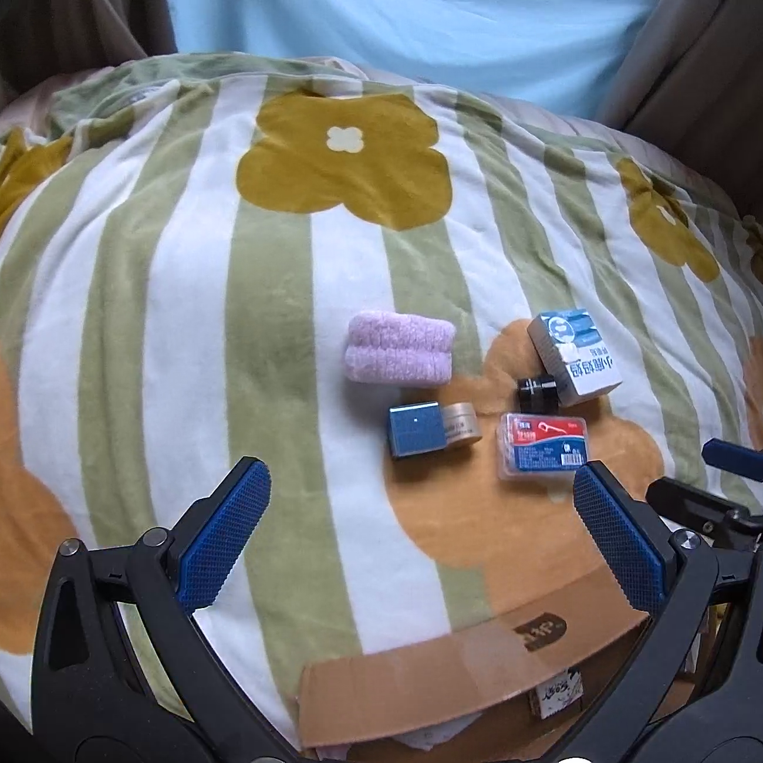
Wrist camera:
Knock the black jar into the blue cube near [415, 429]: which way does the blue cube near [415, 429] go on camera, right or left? left
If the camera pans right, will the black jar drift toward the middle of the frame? yes
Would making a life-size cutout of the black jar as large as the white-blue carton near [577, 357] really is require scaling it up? yes
